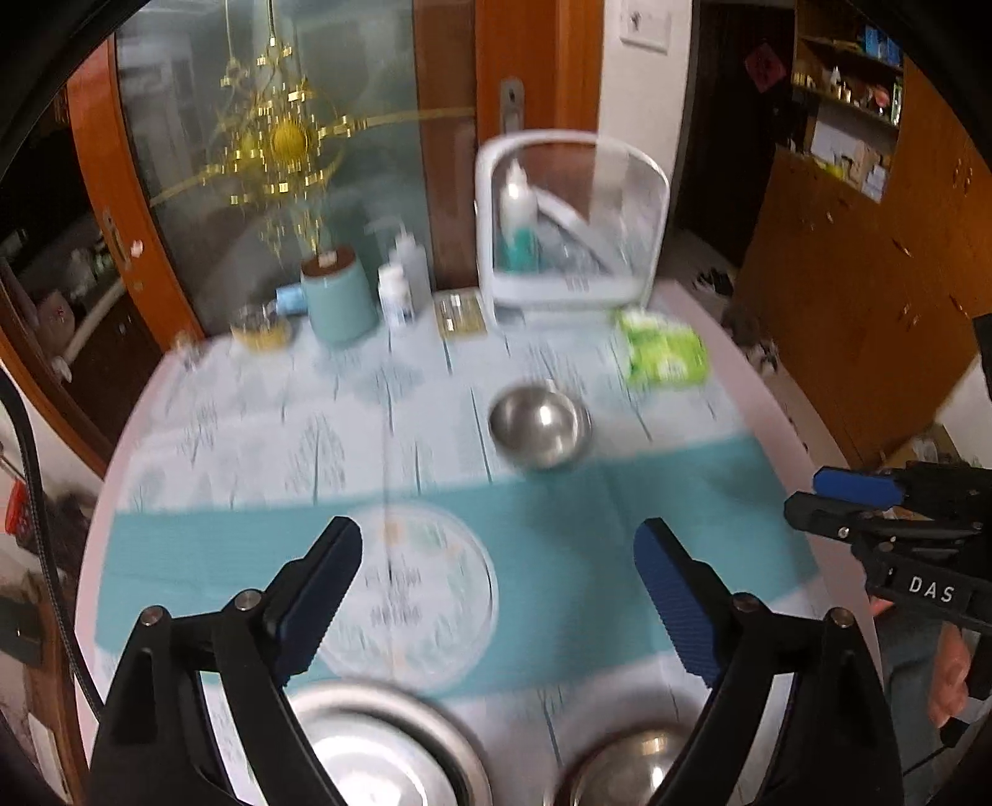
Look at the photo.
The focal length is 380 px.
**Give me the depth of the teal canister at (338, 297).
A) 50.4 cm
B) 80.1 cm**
A

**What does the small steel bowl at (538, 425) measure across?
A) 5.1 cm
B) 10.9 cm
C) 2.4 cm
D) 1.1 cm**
B

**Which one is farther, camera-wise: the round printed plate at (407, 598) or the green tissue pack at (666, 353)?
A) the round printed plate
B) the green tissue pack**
B

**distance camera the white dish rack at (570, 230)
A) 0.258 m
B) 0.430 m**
B

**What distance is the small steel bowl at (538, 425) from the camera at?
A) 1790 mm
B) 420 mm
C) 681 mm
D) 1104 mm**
B

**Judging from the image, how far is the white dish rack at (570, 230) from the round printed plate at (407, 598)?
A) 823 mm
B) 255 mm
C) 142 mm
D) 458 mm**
D

